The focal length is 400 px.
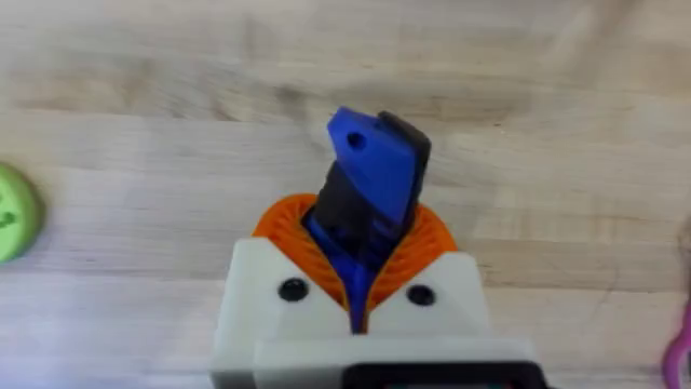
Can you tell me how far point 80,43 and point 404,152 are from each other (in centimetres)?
29.9

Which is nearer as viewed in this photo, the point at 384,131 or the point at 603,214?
the point at 384,131

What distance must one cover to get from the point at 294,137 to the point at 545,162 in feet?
0.74

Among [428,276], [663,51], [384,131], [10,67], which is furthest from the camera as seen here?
[663,51]

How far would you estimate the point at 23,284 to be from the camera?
0.33 meters

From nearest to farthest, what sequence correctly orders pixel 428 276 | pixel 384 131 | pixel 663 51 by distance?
1. pixel 428 276
2. pixel 384 131
3. pixel 663 51

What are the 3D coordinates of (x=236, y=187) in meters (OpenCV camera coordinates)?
(-0.097, -0.001, 0.338)

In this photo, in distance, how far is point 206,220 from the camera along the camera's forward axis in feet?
1.11

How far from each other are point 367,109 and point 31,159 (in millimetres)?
280

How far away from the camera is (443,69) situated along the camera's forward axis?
34.1 cm

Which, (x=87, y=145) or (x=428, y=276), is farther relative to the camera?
(x=87, y=145)

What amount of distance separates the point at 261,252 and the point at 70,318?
287 mm

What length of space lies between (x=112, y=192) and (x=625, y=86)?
1.504ft

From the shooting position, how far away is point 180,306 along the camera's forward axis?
34.4 cm

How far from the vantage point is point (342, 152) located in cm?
17.6

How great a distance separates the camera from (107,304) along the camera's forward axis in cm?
33.9

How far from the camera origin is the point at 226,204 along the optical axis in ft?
1.11

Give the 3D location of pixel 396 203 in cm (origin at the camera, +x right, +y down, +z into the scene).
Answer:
(2.0, 0.6, 17.3)

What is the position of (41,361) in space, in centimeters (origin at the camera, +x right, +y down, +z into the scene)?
(-26.5, 14.8, 33.8)

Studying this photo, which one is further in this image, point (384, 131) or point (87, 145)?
point (87, 145)

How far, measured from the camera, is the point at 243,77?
0.33 m

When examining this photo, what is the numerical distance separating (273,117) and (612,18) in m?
0.31

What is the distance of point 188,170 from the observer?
0.33 metres
